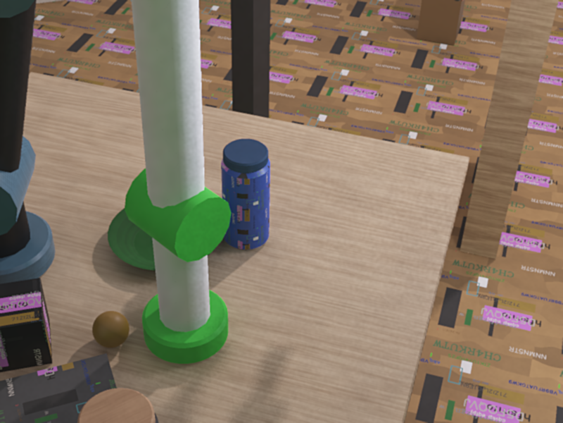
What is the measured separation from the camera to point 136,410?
81.4cm

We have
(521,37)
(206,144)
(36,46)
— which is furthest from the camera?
(36,46)

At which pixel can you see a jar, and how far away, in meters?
[246, 192], 1.094 meters

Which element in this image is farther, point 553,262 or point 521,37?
point 553,262

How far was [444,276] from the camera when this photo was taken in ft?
7.491

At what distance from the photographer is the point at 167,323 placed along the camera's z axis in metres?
1.004

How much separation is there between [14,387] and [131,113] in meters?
0.567

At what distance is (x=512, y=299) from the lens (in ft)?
7.295

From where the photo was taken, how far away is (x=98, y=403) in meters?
0.819

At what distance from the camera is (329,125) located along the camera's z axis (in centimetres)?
280.4

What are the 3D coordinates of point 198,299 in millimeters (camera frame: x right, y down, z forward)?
(-93, 99, 981)

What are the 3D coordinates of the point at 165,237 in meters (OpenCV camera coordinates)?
(-0.118, 0.027, 0.890)

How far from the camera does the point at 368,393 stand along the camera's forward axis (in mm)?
986

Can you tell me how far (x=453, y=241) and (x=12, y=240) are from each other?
1533 millimetres

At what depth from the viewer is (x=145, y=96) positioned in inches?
31.98

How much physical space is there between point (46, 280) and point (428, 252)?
496 mm

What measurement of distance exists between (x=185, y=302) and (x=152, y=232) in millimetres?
108

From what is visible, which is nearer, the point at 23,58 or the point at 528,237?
the point at 23,58
